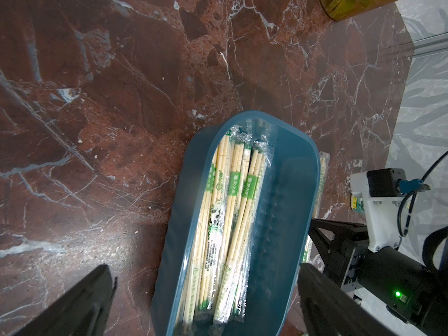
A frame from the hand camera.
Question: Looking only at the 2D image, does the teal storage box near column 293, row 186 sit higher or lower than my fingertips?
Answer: Higher.

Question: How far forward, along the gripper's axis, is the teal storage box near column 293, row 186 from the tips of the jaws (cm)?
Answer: 14.3 centimeters.

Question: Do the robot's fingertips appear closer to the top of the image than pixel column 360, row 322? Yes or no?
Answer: Yes.

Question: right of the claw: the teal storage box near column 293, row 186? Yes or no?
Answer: Yes.

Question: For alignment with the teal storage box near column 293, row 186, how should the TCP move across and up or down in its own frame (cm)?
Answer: Right: 11.6 centimeters; down: 4.3 centimeters.

